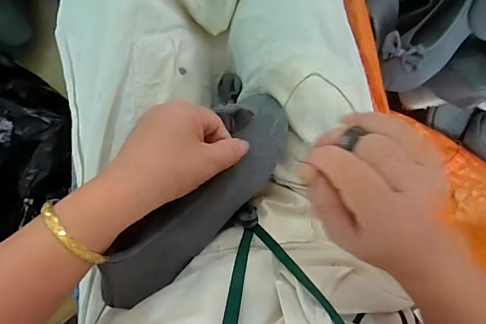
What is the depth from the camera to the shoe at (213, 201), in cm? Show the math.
Opposite edges: (273, 97), (114, 307)
Real size parallel to the image plane ≈ 24.1 cm
Size in pixels = √((273 - 114)² + (307 - 97)²) = 263 px
Focal length ≈ 390 px
Distance = focal length · real size / size in pixels = 390 · 24.1 / 263 = 35.7 cm
